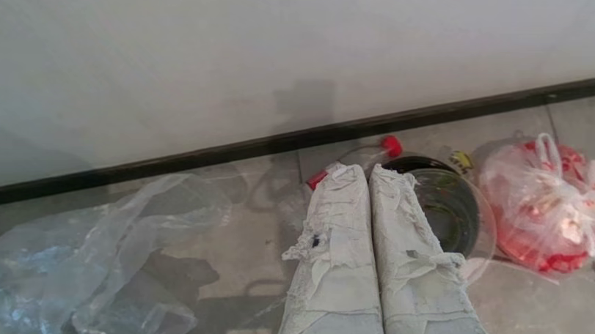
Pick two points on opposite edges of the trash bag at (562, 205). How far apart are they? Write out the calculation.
Physical size ≈ 17.6 cm
Edge pixels: (533, 141), (588, 260)
Size in pixels = sqrt((588 - 533)^2 + (260 - 141)^2) = 131 px
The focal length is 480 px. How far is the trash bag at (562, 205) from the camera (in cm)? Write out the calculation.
Depth = focal length * physical size / size in pixels = 480 * 17.6 / 131 = 64.5 cm
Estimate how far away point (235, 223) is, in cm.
74.2
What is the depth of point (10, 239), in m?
0.610
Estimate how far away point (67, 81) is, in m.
0.506
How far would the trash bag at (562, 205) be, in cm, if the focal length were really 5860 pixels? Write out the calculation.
Depth = focal length * physical size / size in pixels = 5860 * 17.6 / 131 = 787.3 cm
